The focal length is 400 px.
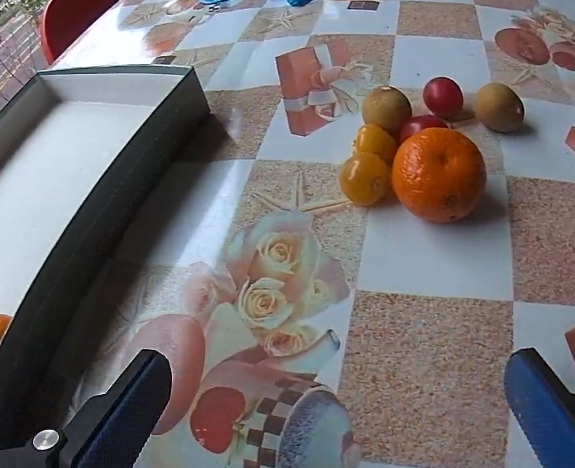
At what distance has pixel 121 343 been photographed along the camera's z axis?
0.168 metres

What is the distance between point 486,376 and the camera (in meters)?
0.124

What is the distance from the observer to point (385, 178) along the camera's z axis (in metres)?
0.167

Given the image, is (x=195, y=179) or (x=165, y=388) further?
(x=195, y=179)

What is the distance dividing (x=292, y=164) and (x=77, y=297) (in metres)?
0.130

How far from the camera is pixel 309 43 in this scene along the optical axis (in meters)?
0.269

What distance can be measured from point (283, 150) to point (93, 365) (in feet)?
0.476

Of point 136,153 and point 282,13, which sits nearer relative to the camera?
point 136,153

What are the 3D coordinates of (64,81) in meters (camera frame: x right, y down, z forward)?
(-0.200, -0.131, 0.293)

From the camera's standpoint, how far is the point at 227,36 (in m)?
0.304

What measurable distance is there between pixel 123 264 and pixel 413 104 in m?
0.180

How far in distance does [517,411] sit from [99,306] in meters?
0.184

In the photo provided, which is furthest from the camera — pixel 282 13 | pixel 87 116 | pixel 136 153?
pixel 282 13

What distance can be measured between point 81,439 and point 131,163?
6.02 inches

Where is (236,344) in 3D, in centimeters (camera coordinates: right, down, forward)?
(-2.1, 4.4, 15.6)

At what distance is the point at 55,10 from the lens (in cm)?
75.2

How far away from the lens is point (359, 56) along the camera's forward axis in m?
0.246

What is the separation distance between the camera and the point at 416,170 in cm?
14.5

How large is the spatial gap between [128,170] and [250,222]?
0.234 ft

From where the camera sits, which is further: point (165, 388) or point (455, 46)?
point (455, 46)

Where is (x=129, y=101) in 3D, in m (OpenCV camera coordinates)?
(-0.120, -0.098, 0.272)

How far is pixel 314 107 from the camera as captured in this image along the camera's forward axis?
0.223 m

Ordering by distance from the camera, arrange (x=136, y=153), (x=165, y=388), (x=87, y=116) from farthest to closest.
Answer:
(x=87, y=116), (x=136, y=153), (x=165, y=388)
